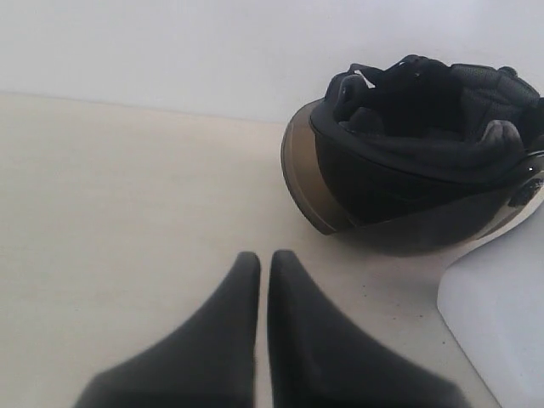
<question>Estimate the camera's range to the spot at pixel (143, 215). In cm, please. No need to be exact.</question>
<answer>Around 44 cm</answer>
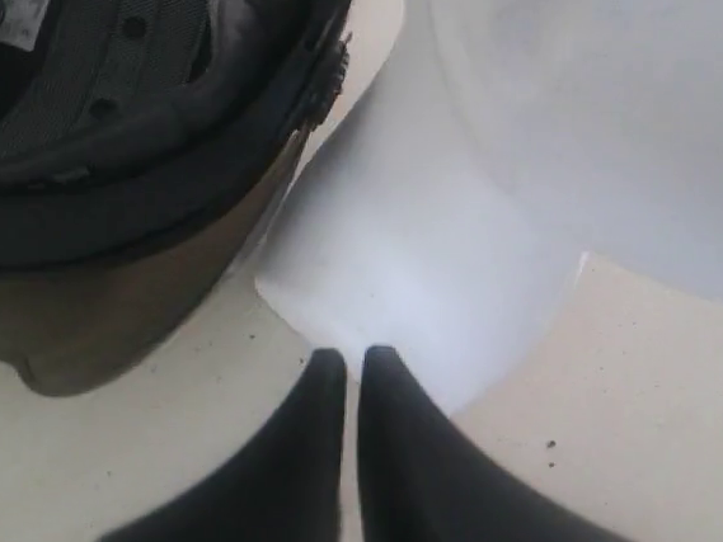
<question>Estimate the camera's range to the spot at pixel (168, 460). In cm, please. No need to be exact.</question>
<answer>Around 30 cm</answer>
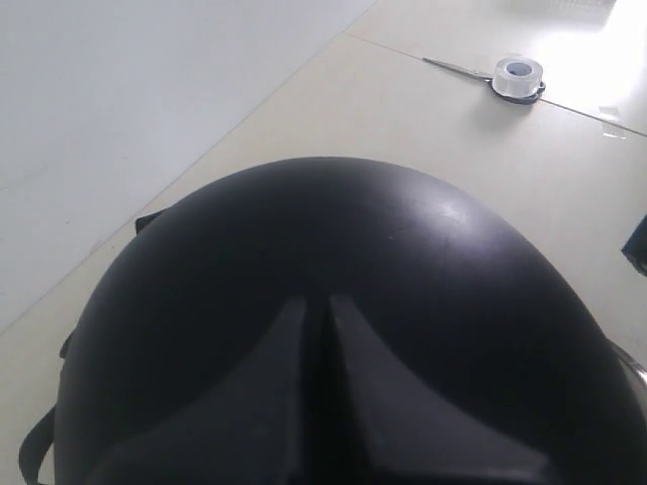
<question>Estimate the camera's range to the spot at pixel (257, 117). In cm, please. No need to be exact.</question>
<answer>Around 72 cm</answer>
